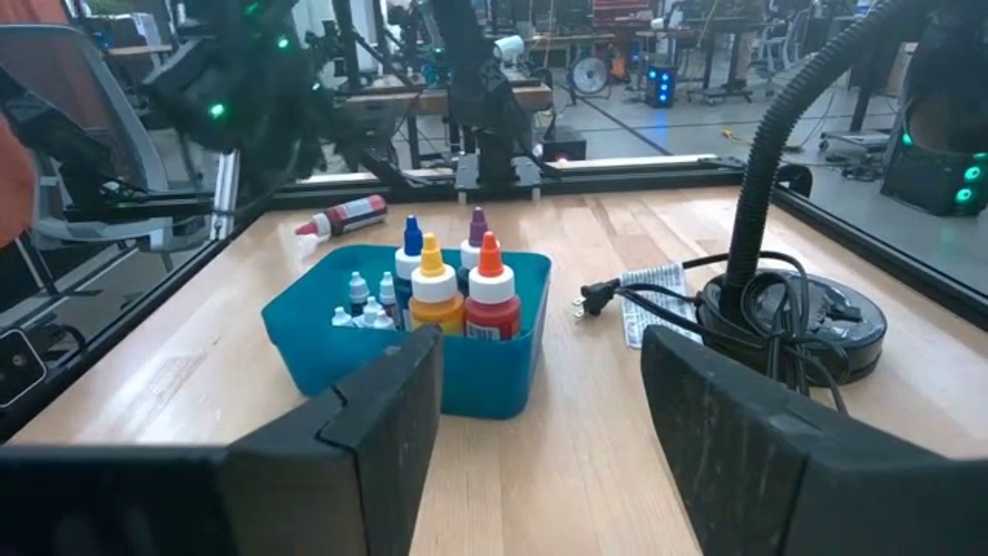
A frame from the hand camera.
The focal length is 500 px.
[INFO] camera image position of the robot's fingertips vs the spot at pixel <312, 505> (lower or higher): Higher.
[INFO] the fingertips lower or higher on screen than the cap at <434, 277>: Lower.
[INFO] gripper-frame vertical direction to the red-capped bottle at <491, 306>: Down.
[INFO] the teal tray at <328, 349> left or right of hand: Left.
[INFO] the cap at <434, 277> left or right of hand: Left.
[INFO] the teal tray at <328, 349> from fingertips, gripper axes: Left by 11.5 cm, down by 9.4 cm and forward by 17.9 cm.
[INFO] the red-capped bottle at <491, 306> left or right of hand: Left.
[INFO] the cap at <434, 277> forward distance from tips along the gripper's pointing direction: 18.2 cm.
